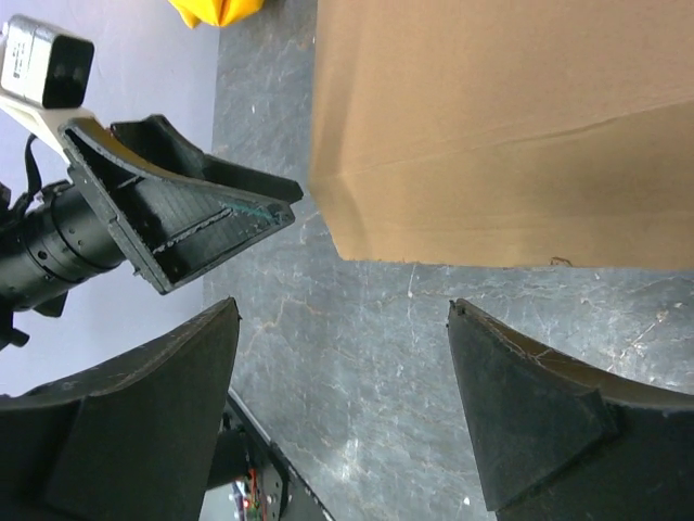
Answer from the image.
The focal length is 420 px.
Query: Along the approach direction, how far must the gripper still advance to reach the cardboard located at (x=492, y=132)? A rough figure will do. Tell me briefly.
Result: Around 0.06 m to go.
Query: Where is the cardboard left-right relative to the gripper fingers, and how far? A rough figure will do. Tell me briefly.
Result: About 0.06 m to the right, I think.
